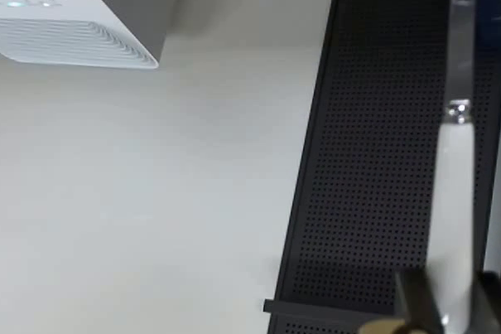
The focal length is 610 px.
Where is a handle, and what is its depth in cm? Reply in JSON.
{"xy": [450, 258], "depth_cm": 16.3}
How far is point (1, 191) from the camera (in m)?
1.302
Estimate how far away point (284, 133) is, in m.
1.087
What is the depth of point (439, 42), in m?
0.975
